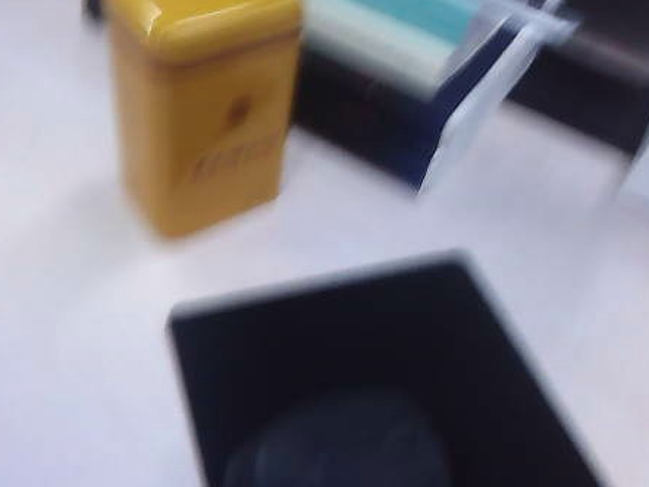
**Question:** Can you see whether the mouse at (344, 470) or the spot at (635, 2) is farther from the camera?
**Answer:** The spot at (635, 2).

**Question:** Find the depth of the spot at (502, 216). Round it.
**Answer:** 43 cm.

**Question:** For this image, determine the depth of the spot at (223, 85). Round it.
**Answer:** 32 cm.

**Question:** Does the spot at (404, 156) or the spot at (292, 78) sit farther from the camera?
**Answer:** The spot at (404, 156).

**Question:** the camera and the spot at (423, 392) more than 21 cm apart? (yes/no)
**Answer:** Yes.

**Question:** From this vantage point, how far off is the spot at (201, 272)? Round it.
**Answer:** 37 cm.

